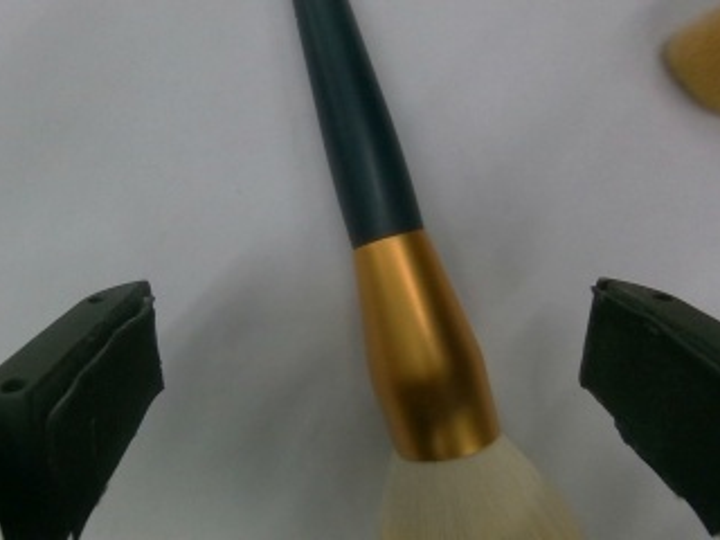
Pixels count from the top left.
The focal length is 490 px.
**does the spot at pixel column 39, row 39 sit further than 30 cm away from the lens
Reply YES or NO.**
NO.

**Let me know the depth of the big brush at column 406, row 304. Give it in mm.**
Around 103 mm.

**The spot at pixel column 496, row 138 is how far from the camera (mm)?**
Around 125 mm.

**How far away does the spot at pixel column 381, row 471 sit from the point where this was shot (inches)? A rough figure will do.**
Around 5 in.

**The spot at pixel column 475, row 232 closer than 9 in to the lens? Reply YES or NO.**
YES.

